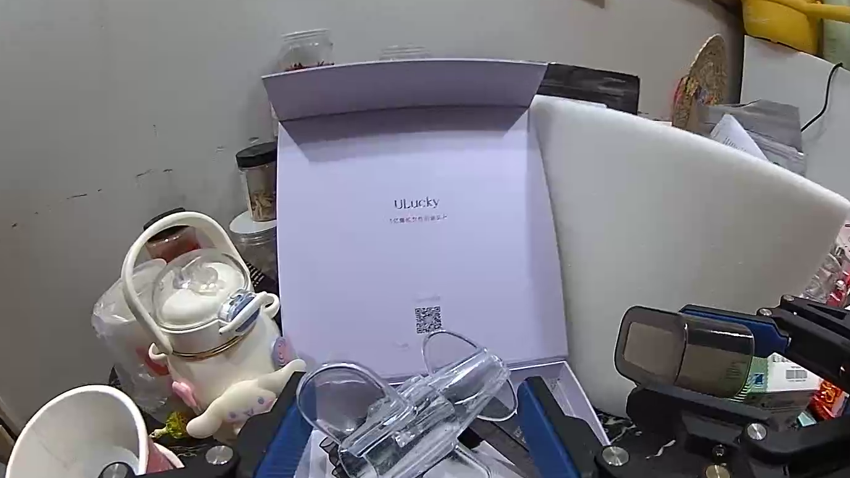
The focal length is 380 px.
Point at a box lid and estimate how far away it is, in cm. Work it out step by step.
Location: (416, 215)
Opposite edges: (278, 228), (550, 207)
Apparent size = √((550 - 278)² + (228 - 207)²) = 273 px
Real size ≈ 22.1 cm
Distance from the camera = focal length × real size / apparent size = 380 × 22.1 / 273 = 30.8 cm
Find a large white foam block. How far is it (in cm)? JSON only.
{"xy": [667, 218], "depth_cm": 21.5}
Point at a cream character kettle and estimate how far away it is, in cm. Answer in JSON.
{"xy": [228, 357], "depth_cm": 22.7}
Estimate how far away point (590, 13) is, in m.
0.45
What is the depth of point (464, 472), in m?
0.27
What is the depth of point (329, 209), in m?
0.29
